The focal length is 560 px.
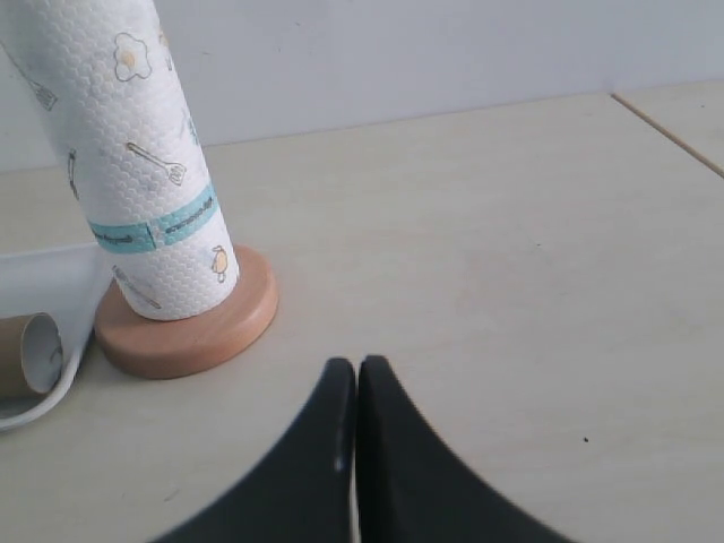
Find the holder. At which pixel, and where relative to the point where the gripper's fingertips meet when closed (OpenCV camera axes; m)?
(191,334), offset (-0.110, 0.024, 0.246)

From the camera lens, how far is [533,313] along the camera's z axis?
14.97 inches

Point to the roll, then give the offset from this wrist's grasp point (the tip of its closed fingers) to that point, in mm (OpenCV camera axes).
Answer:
(136,171), offset (-121, -74, 184)

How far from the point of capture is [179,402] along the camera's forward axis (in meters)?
0.346

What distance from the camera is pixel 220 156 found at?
64.3cm

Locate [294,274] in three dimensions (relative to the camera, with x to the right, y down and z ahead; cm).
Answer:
(-5.2, 2.0, 44.2)

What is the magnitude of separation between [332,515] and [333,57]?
2.019ft

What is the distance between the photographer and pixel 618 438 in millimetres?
297

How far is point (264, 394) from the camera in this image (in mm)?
344

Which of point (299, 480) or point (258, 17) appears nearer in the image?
point (299, 480)

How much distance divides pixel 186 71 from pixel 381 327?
40.0 cm

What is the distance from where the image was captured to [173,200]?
326 mm

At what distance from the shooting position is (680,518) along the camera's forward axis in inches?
10.21

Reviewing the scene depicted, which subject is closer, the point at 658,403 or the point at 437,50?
the point at 658,403

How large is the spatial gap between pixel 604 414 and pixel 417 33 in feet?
1.516

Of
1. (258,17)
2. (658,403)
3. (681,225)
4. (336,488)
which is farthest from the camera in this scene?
(258,17)

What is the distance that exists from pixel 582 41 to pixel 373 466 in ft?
2.234

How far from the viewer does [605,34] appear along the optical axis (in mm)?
650

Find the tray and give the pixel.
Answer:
(45, 278)

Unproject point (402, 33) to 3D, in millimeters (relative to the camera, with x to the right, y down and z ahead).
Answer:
(46, -239, 621)
